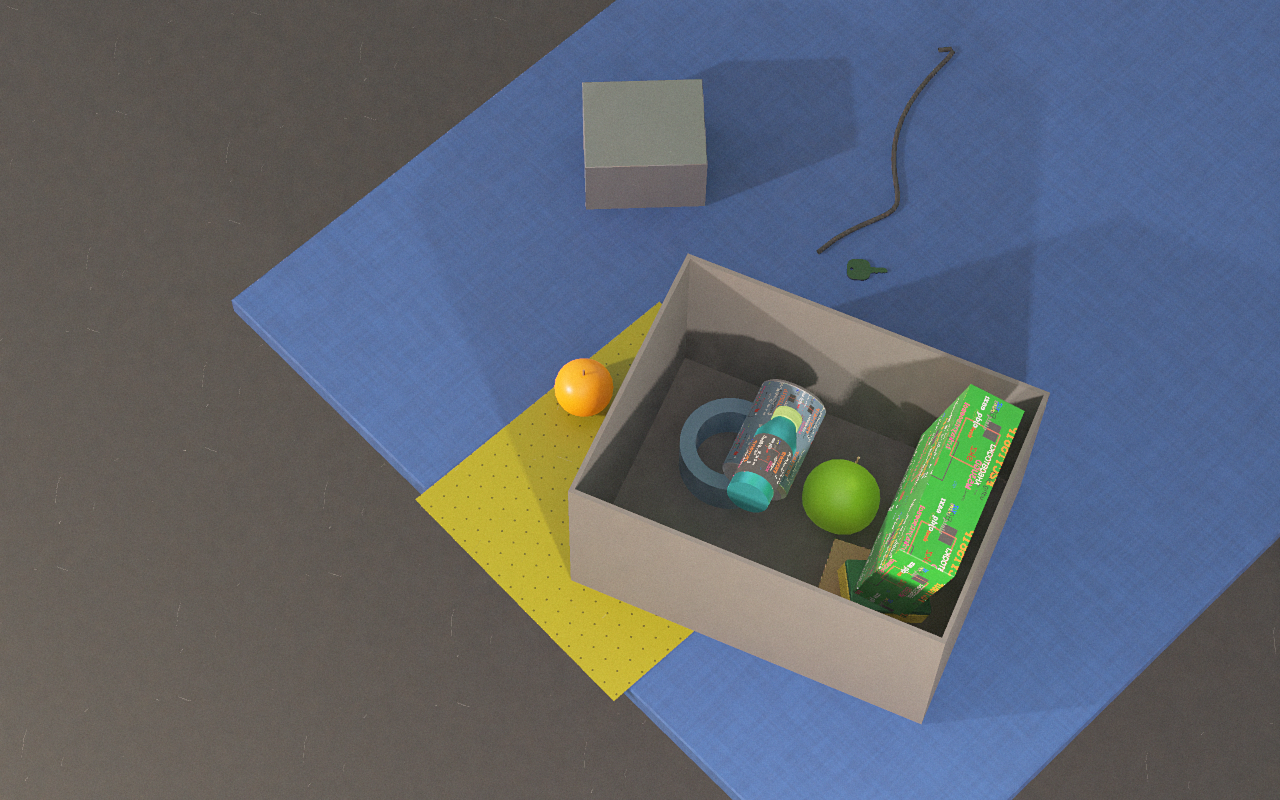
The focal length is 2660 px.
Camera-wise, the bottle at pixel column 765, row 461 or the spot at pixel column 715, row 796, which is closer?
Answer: the bottle at pixel column 765, row 461
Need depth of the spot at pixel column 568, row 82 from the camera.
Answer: 312 cm
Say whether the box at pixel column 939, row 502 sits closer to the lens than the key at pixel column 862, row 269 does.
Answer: yes
